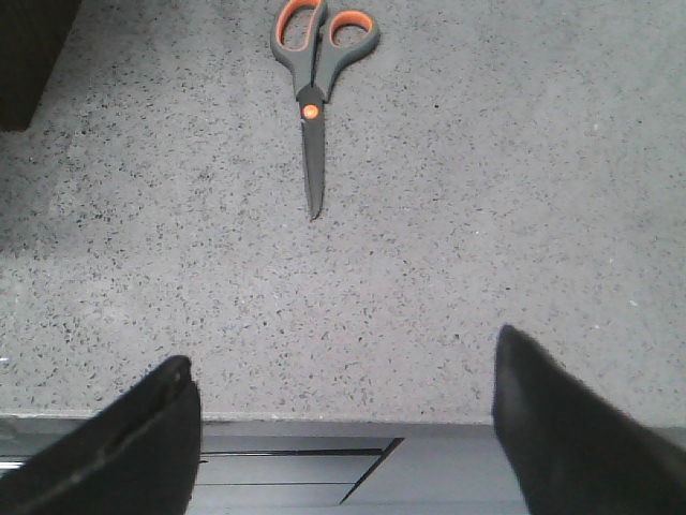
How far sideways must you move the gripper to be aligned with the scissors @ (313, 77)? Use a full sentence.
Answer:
To be in line with the scissors @ (313, 77), the fingertips should slide 0.9 in left.
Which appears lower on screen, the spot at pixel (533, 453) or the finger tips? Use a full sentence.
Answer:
The spot at pixel (533, 453) is lower in the frame.
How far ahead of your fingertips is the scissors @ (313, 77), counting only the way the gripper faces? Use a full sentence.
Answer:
Along the gripper's pointing direction, the scissors @ (313, 77) lies ahead of the fingertips by 11.4 in.
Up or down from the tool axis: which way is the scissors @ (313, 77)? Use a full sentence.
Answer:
In the tool frame, pointing straight at the scissors @ (313, 77) requires the gripper to move up.
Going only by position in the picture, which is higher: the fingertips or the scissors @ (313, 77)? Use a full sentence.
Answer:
In the picture, the scissors @ (313, 77) appears higher than the fingertips.
